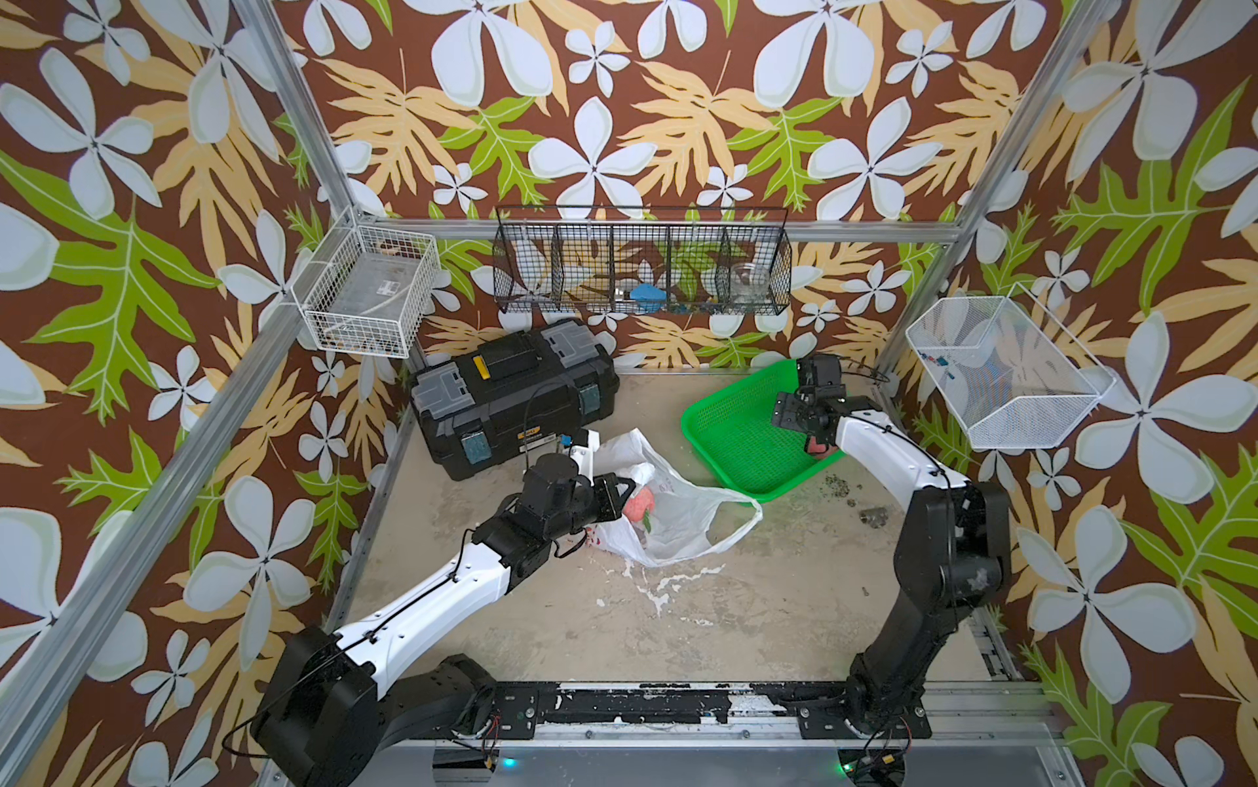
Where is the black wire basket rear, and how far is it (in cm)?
(590, 260), 99.5 cm
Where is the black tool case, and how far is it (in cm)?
(476, 412), 92.0 cm
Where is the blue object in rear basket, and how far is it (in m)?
(648, 297), 0.961 m
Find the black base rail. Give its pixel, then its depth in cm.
(815, 711), 75.5 cm
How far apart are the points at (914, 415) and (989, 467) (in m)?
0.260
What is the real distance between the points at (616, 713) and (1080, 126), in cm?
114.2
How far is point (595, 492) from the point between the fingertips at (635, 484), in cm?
10.3
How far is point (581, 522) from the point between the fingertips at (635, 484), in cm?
14.0
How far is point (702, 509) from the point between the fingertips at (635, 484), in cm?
17.1
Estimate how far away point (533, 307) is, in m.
1.126
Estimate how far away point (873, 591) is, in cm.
88.4
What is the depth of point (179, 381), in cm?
57.9
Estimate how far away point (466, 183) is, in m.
0.897
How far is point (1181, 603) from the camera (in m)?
0.570
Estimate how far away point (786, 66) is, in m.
0.752
